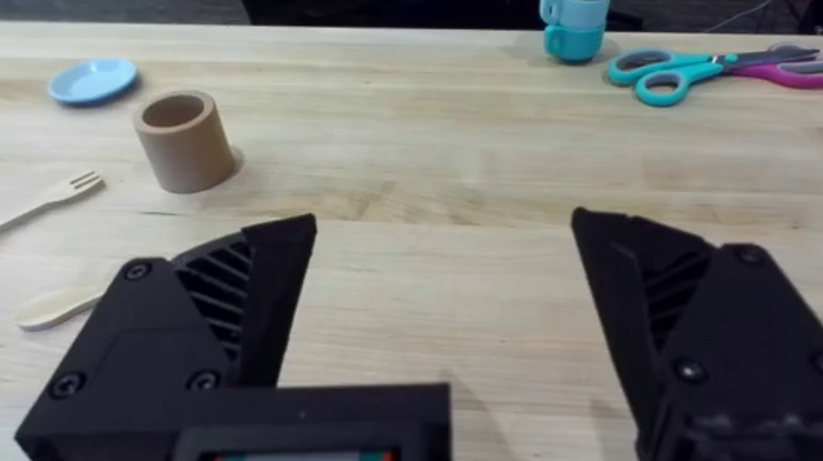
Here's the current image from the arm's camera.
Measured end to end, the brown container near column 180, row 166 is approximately 7.8 cm.
